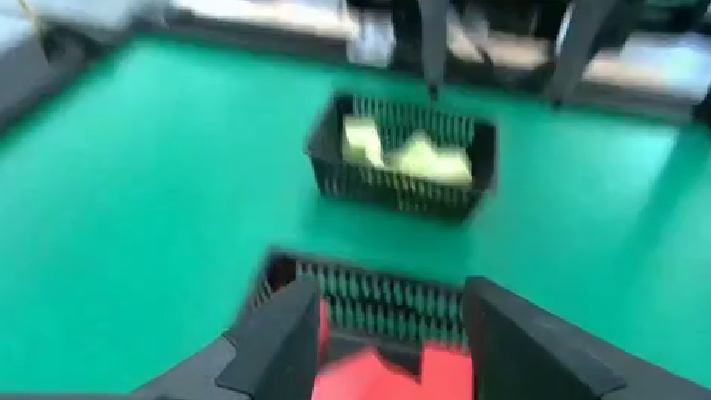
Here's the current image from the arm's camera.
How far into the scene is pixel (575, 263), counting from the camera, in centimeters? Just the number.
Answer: 40.2
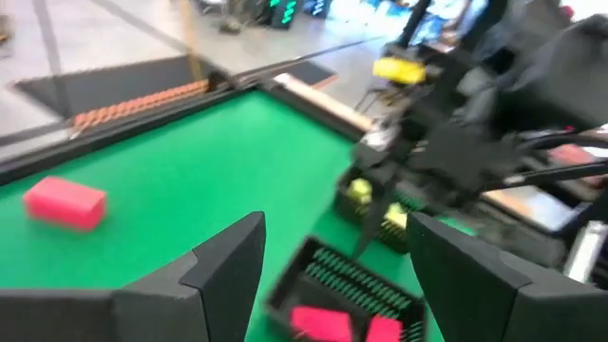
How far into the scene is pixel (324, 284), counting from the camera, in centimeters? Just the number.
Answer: 38.0
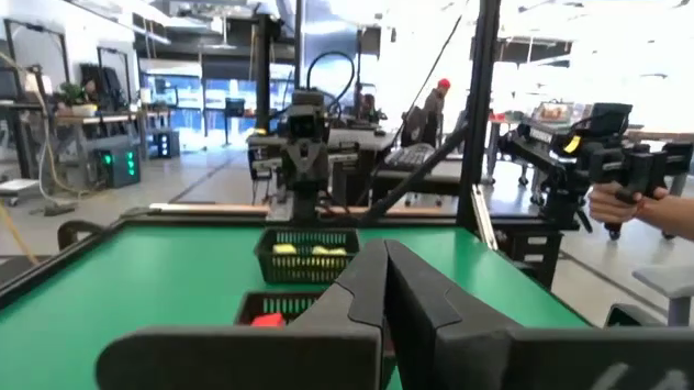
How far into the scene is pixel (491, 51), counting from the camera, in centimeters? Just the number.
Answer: 75.0
